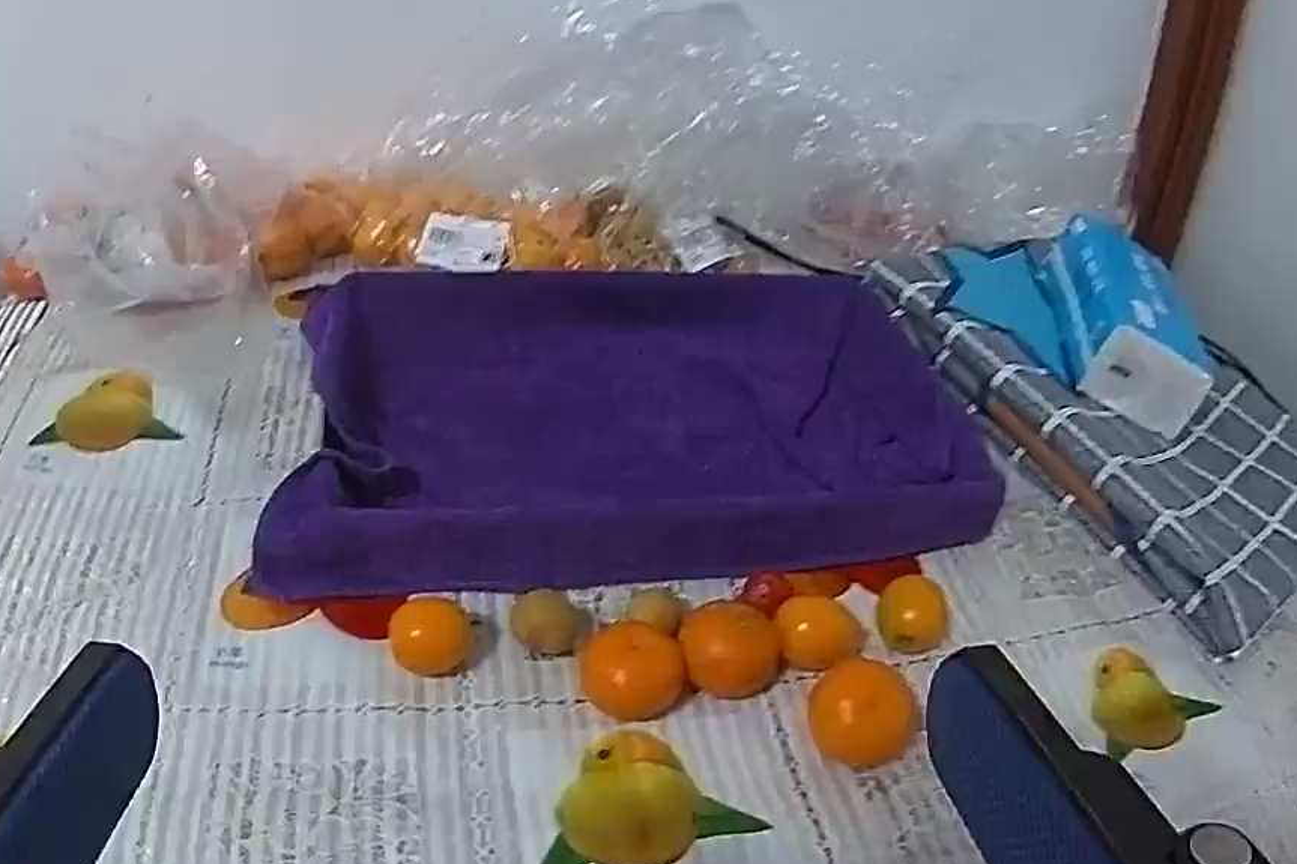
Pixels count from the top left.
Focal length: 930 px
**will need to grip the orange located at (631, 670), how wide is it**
roughly 4.1 cm

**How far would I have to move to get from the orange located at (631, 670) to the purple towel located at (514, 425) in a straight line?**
roughly 17.8 cm

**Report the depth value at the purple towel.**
roughly 48.4 cm

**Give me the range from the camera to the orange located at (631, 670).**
roughly 33.7 cm

